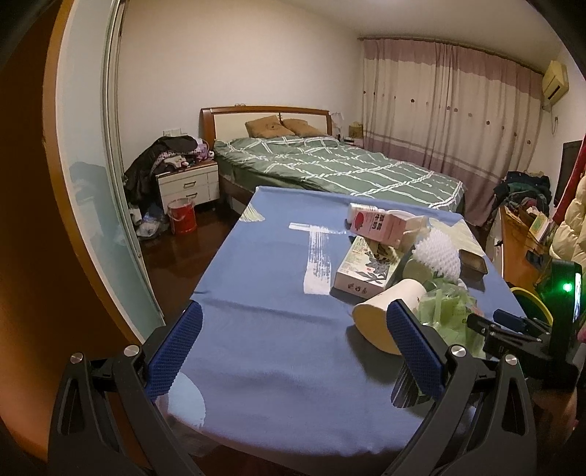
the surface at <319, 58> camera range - 2.4 metres
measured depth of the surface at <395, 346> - 0.2 metres
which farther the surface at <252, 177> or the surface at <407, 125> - the surface at <407, 125>
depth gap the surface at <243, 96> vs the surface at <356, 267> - 1.8 metres
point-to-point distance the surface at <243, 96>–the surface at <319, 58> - 1.4 metres
